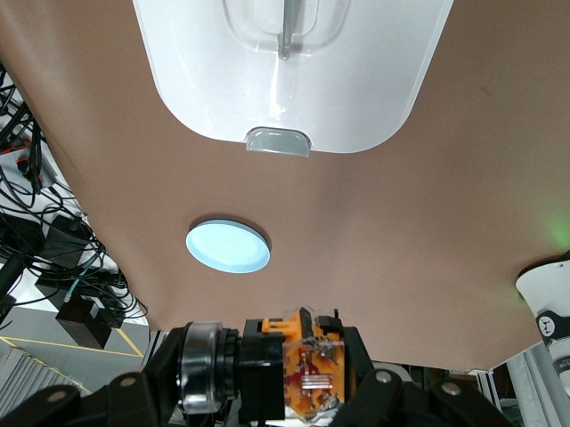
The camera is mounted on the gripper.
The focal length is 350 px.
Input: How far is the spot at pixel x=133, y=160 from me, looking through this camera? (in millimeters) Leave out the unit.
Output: 611
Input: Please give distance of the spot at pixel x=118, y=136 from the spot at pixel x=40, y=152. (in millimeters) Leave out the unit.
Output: 147
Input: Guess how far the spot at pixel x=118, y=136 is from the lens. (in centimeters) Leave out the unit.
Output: 57.1
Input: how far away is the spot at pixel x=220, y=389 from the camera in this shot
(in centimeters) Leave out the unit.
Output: 13.1
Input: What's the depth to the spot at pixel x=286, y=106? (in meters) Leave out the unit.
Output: 0.316
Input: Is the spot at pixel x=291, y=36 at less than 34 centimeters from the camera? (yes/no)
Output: Yes
